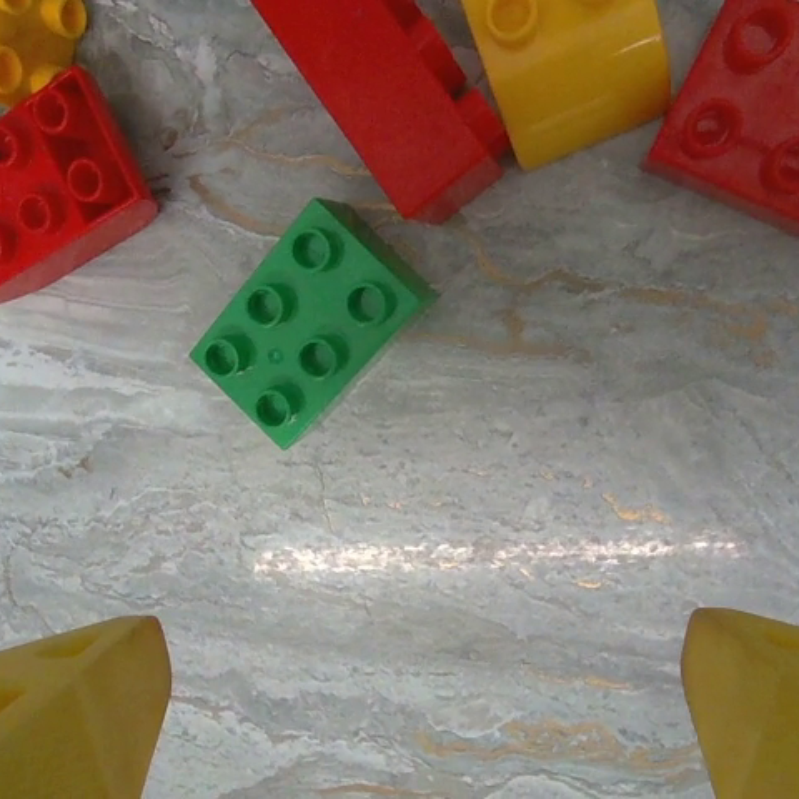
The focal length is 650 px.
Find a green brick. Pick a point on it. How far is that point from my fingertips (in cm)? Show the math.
Where the fingertips would meet: pixel (427, 646), depth ≈ 9.3 cm
Green brick: pixel (310, 320), depth ≈ 14.1 cm
Forward = object depth - fingertip depth = 14.1 - 9.3 = 4.8 cm
Right of the fingertips ≈ -2.5 cm
Down from the fingertips ≈ -5.3 cm
Straight-line distance = √(forward² + right² + down²) = √(4.8² + (-2.5)² + (-5.3)²) = 7.6 cm
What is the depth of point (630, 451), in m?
0.151
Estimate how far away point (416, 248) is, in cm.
15.2
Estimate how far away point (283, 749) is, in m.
0.193
